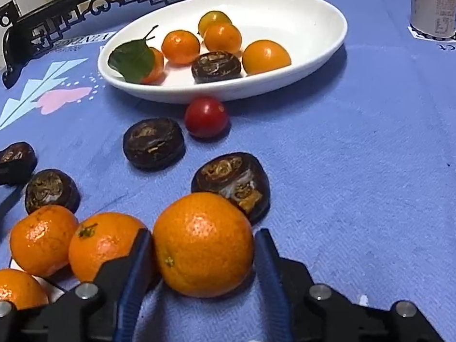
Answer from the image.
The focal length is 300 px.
breadth of the red cherry tomato at (x=206, y=119) (cm)	3
3D distance between the red cherry tomato at (x=206, y=119) and the white plate at (x=305, y=24) (cm)	20
deeper object, the white plate at (x=305, y=24) vs the red cherry tomato at (x=206, y=119)	white plate
